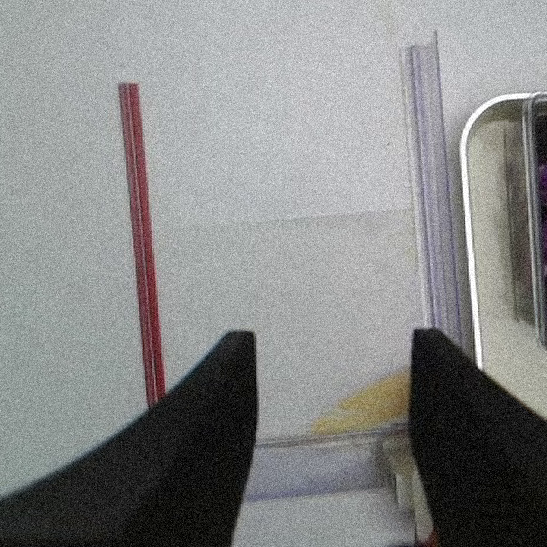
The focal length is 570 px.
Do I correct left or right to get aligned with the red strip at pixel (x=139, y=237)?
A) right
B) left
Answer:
B) left
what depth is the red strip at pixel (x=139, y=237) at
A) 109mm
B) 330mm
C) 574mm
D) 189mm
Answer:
B) 330mm
